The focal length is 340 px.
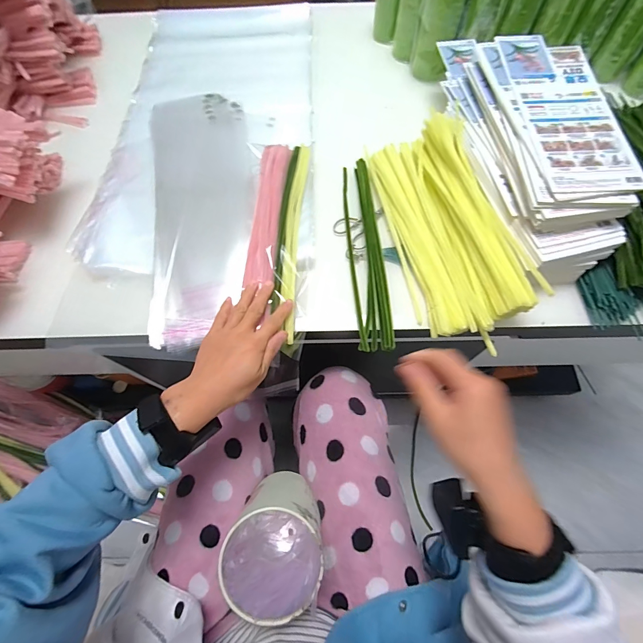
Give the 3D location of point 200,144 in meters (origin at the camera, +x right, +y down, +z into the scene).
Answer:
(-0.187, -0.274, 0.526)

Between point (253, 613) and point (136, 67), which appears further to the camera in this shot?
point (136, 67)

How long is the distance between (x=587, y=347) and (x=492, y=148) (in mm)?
733

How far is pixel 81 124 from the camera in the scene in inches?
24.53

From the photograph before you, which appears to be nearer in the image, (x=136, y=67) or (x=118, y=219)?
(x=118, y=219)

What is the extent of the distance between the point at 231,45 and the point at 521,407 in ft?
3.67

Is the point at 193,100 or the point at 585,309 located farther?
the point at 193,100

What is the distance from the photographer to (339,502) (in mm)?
424

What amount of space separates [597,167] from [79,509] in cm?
62.3

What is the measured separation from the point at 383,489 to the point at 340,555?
0.09m

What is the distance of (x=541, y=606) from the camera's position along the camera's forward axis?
25.4 cm

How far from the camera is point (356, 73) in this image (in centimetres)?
65.5

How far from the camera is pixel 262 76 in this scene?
636 millimetres

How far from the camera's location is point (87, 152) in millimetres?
594

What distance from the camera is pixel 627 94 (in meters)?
0.61

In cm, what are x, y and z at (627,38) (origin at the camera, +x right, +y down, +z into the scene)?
(51.8, -47.8, 57.6)

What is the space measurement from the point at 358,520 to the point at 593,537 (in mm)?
792

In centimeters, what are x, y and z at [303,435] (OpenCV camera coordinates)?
(-2.6, 16.5, 49.2)

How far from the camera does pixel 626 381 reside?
0.88 m

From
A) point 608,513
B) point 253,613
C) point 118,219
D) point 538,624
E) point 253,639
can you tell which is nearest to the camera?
point 538,624

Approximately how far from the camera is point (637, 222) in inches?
16.66

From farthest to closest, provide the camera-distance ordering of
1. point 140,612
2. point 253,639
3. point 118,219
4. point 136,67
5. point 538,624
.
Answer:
point 136,67 > point 118,219 > point 140,612 > point 253,639 > point 538,624

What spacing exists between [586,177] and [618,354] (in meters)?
0.72
